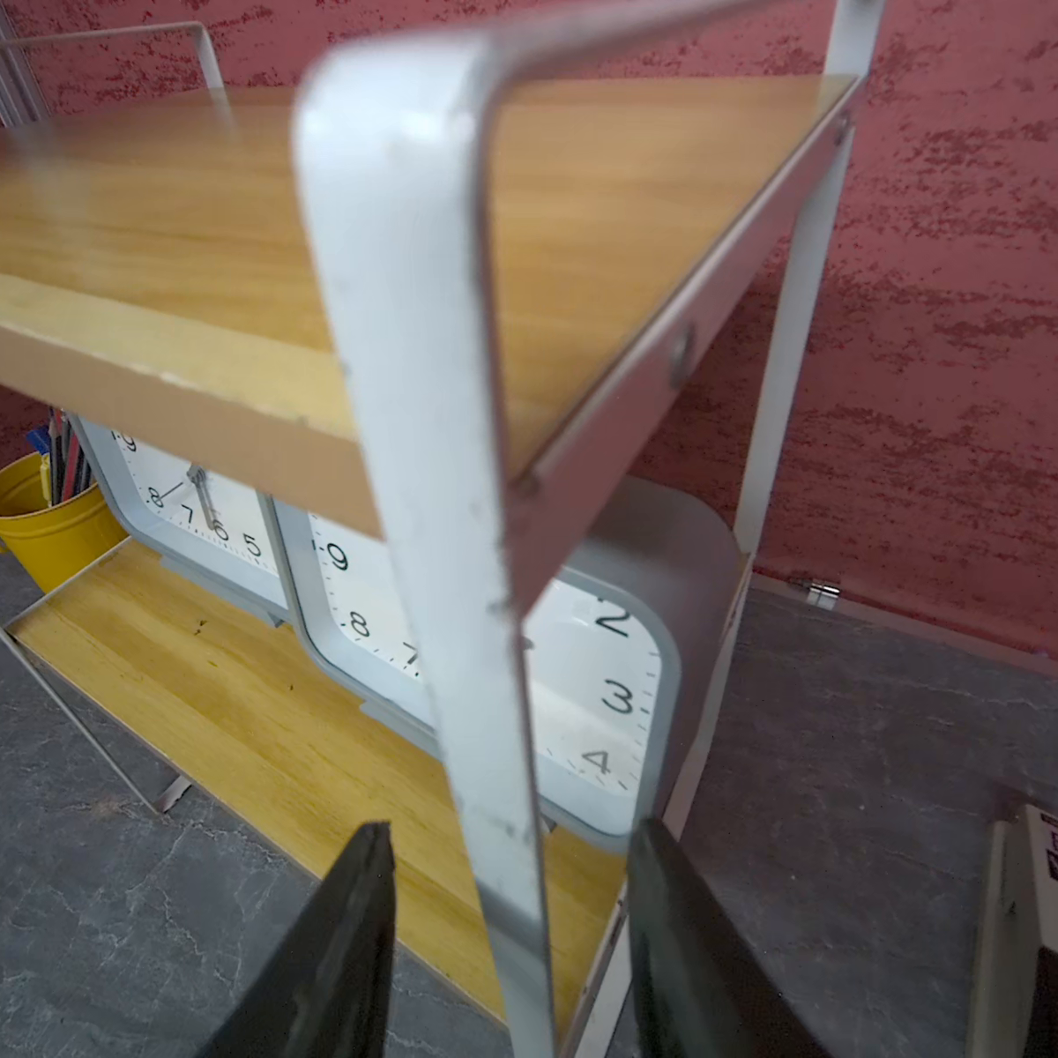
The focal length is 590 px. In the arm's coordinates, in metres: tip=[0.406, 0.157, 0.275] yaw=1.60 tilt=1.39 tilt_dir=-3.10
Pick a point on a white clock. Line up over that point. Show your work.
White clock: pixel (622, 651)
Spot straight below the gripper: (506, 857)
Offset right in the image ≈ 0.028 m
Offset up in the image ≈ 0.058 m
Image right, in the arm's axes = (cos(yaw), sin(yaw)) = (cos(1.60), sin(1.60)) = (-0.029, 1.000)
Image up, in the arm's axes = (-sin(yaw), cos(yaw)) = (-1.000, -0.029)
Move = offset right × image right + offset up × image up = 0.028 × (-0.029, 1.000) + 0.058 × (-1.000, -0.029) = (-0.059, 0.026) m
Goal = tip + move = (0.406, 0.157) + (-0.059, 0.026) = (0.347, 0.183) m
Distance to move = √((-0.059)² + 0.026²) = 0.064 m
Lined up before the move (within 0.02 m)? 0.064 ≥ 0.02, so no
